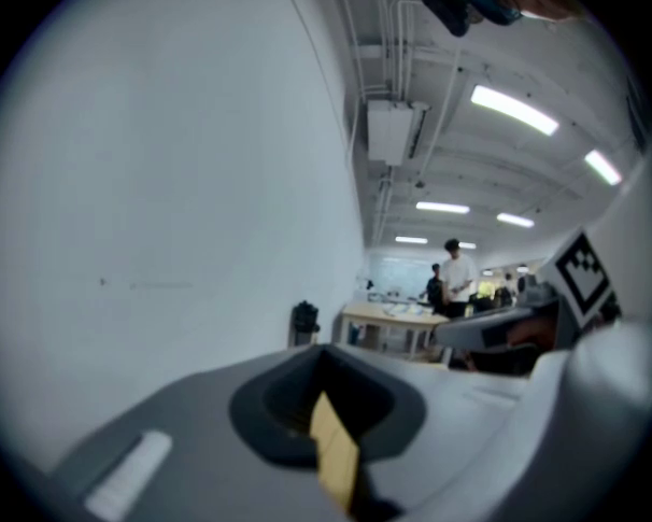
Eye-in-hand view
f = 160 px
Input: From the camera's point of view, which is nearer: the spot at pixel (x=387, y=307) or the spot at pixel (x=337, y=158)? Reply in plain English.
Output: The spot at pixel (x=337, y=158) sits closer.
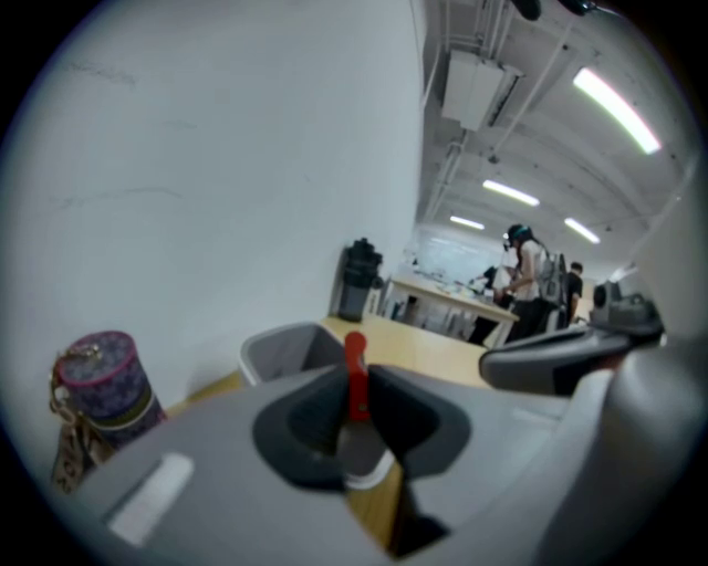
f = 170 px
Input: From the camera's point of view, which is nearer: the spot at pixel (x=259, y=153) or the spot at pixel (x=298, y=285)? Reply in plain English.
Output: The spot at pixel (x=259, y=153) sits closer.
